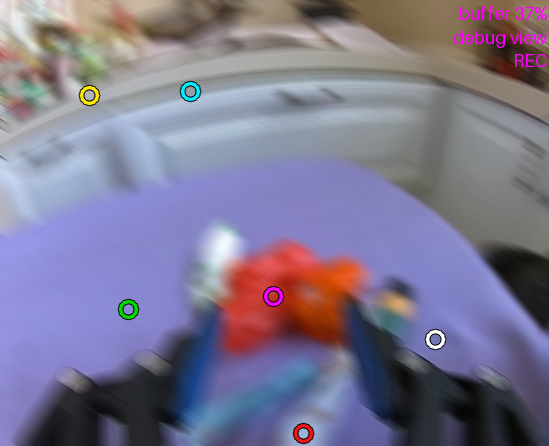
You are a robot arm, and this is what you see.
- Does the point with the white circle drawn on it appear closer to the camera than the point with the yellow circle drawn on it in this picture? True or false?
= True.
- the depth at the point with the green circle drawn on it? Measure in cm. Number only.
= 20.8
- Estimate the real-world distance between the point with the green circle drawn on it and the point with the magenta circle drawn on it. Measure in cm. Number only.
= 13.1
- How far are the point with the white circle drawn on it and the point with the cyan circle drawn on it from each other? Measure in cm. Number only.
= 55.7
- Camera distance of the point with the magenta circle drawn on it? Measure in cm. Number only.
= 17.2
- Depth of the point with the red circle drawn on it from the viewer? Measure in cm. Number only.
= 11.5
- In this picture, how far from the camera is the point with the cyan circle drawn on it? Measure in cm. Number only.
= 50.1
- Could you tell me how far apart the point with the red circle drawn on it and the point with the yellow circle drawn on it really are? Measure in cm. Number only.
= 63.0
